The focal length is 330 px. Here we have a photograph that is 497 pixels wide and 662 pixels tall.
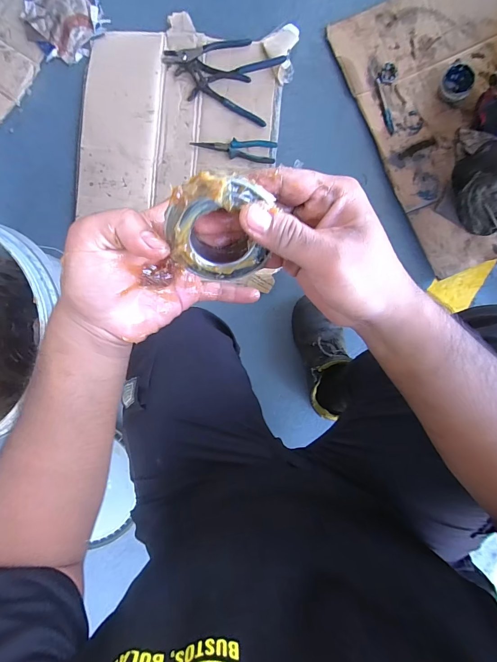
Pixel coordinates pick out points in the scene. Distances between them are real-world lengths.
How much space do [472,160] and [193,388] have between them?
817 mm

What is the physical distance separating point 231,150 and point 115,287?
0.67 metres

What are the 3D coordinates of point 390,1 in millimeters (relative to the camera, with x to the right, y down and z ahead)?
(344, -799, 797)

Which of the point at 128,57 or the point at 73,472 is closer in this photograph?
the point at 73,472

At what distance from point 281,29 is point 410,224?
22.17 inches

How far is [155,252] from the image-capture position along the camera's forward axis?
20.4 cm

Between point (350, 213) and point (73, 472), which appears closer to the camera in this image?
point (350, 213)

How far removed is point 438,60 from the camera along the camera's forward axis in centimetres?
79.8

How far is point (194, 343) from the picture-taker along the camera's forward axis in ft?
1.72

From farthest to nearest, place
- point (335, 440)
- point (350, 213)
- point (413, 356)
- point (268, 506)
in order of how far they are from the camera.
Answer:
point (335, 440) > point (268, 506) > point (413, 356) > point (350, 213)

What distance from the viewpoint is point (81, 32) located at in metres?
0.80

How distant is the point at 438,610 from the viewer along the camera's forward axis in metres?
0.19

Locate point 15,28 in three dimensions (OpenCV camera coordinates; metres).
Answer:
(-0.573, -0.745, 0.809)

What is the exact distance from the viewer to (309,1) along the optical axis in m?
0.80

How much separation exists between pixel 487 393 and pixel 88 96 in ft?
3.25

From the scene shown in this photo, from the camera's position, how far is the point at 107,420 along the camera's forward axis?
278 millimetres

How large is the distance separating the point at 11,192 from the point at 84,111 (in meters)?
0.26

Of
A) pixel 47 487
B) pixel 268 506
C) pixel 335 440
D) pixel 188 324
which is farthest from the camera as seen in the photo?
pixel 188 324

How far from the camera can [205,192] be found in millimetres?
186

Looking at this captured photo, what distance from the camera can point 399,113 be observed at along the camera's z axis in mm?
785

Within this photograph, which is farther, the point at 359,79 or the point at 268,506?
the point at 359,79

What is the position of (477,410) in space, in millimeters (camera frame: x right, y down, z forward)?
(159, 55, 228)

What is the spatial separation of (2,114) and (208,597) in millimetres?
1090
